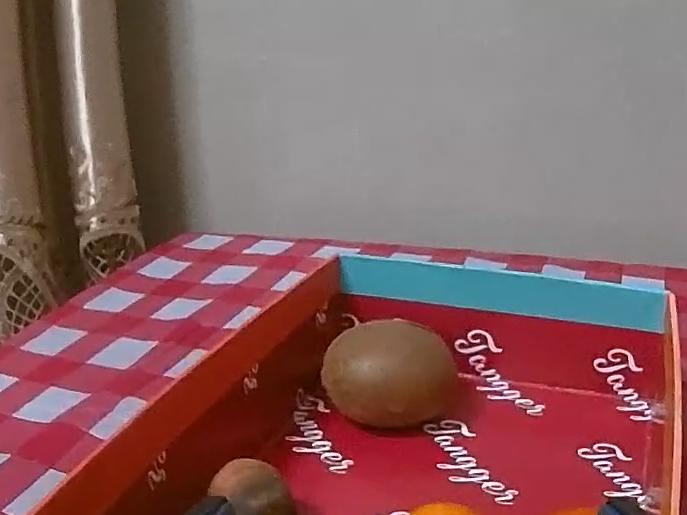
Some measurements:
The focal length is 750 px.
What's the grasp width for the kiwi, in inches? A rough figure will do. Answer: 2 in.
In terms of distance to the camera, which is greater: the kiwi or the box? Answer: The kiwi.
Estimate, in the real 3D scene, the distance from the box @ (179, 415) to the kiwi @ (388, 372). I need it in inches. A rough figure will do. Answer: 4 in.
